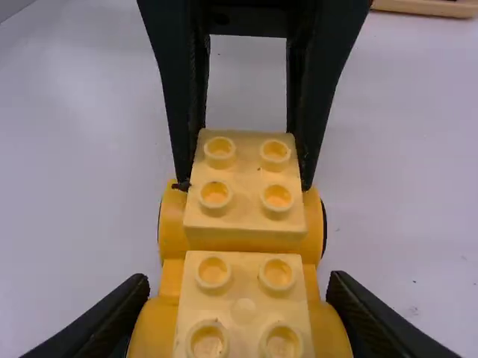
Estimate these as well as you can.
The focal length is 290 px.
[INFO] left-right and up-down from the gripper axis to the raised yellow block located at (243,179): 0.0 cm to the right, 3.7 cm up
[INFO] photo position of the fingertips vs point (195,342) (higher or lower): higher
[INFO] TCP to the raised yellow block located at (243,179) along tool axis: 0.6 cm
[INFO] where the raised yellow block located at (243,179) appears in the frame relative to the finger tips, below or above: above
